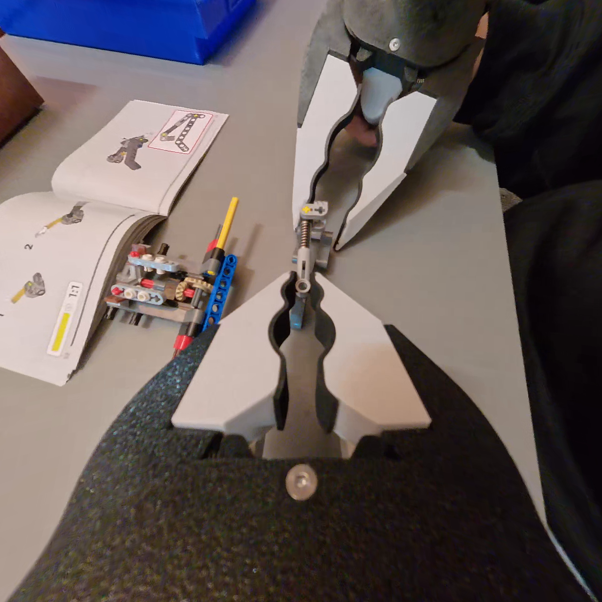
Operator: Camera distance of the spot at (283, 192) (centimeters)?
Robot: 22.0 centimeters
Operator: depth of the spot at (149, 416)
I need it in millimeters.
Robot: 66 millimeters
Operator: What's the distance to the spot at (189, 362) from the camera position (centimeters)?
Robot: 8.1 centimeters
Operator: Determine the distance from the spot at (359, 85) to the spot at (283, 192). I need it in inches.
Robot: 3.5 inches
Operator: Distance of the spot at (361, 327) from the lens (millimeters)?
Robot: 95 millimeters
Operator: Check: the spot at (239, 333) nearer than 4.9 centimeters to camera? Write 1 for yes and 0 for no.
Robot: 0
